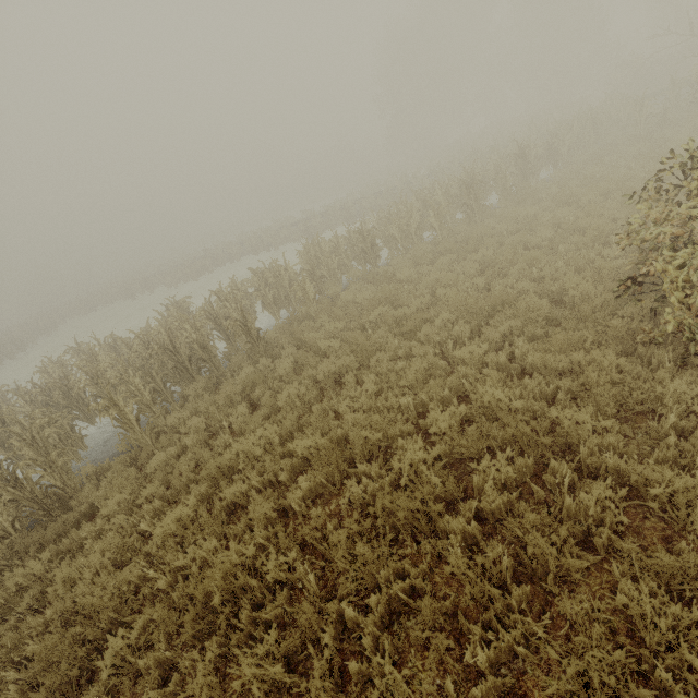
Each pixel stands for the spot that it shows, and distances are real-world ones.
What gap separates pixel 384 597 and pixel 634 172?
1408cm

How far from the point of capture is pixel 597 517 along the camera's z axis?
3.41m

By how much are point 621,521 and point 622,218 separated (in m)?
8.26

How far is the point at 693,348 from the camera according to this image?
13.6ft

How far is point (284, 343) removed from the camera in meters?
9.65

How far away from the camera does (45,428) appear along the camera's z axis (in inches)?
328

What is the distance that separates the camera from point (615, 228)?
859 cm

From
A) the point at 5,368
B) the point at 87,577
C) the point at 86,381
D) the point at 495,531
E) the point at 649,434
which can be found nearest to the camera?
the point at 495,531

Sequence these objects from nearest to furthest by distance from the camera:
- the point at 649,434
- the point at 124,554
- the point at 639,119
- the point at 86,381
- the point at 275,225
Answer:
1. the point at 649,434
2. the point at 124,554
3. the point at 86,381
4. the point at 639,119
5. the point at 275,225

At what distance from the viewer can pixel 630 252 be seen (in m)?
7.45

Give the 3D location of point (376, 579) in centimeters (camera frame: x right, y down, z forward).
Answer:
(30, 246, 372)

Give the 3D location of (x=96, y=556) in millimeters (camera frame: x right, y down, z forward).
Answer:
(-3470, 2856, 4797)

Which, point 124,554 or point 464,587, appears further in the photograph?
point 124,554

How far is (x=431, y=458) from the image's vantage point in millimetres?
4371

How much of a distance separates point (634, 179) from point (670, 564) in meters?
12.3

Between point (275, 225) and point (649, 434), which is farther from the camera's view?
point (275, 225)

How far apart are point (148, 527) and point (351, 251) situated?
39.4 ft

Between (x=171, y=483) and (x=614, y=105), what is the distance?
26527mm

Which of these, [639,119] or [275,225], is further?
[275,225]

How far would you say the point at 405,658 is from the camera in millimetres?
3174
